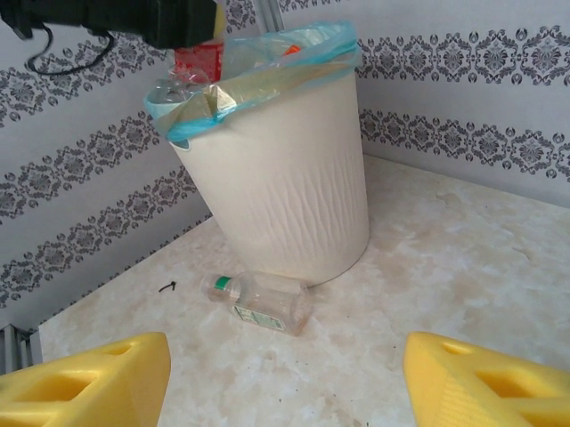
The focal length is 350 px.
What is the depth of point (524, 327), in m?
0.38
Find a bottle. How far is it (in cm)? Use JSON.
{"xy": [260, 298], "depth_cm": 45.9}
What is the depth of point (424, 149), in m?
0.65
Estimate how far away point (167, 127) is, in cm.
37.2
